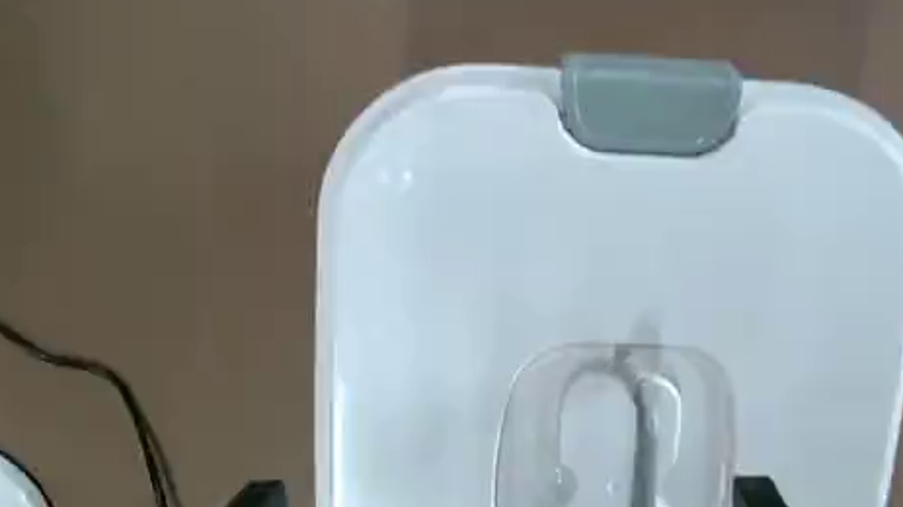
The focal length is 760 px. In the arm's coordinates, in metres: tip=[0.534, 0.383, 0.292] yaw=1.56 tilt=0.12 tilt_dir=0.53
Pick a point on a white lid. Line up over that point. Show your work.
White lid: at (484, 244)
Where the gripper would land: (514, 293)
Error right in the picture ~ -0.009 m
Error up in the picture ~ 0.019 m
Picture right, in the arm's axes = (cos(yaw), sin(yaw)) = (cos(1.56), sin(1.56)) = (0.011, 1.000)
Picture up, in the arm's axes = (-sin(yaw), cos(yaw)) = (-1.000, 0.011)
Move = error right * picture right + error up * picture up = -0.009 * (0.011, 1.000) + 0.019 * (-1.000, 0.011) = (-0.019, -0.009) m
Goal = tip + move = (0.534, 0.383) + (-0.019, -0.009) = (0.515, 0.374) m
Length of the move = sqrt((-0.019)**2 + (-0.009)**2) = 0.021 m
Lined up already (within 0.02 m)? 0.021 >= 0.02, so no
